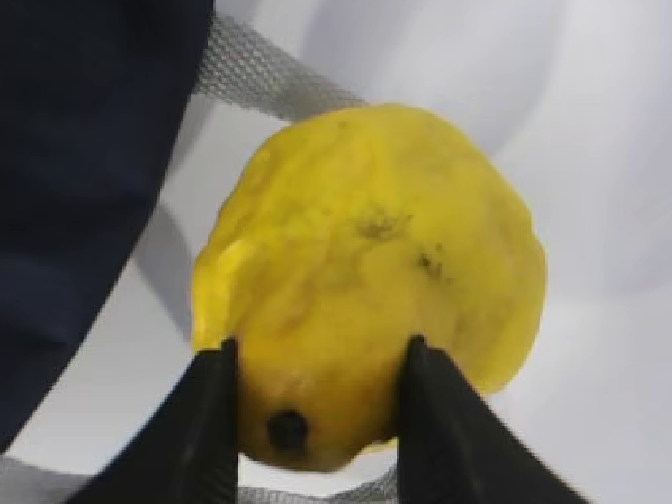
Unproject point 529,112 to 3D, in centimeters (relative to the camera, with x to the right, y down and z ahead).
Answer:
(5.9, -4.3, 23.8)

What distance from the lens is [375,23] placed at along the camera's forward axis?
236 millimetres

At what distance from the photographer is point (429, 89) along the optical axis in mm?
237

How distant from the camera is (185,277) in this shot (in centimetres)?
24.1

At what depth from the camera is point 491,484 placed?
0.266 feet

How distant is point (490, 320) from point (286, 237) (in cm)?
4.1

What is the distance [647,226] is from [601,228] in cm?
1.4

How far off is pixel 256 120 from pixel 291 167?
10.4cm

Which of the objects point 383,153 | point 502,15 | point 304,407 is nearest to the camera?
point 304,407

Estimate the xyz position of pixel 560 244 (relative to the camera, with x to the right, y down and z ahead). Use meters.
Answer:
(0.069, -0.002, 0.241)

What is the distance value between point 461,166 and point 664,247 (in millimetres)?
124

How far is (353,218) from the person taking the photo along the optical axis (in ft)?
0.424

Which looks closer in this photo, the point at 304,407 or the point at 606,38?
the point at 304,407

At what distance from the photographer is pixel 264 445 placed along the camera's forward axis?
0.367 feet

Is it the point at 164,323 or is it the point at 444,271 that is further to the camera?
the point at 164,323

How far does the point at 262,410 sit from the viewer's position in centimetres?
11.2

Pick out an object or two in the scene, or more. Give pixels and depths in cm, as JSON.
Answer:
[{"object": "pear", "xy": [369, 267], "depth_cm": 12.5}]

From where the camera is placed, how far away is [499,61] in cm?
23.7
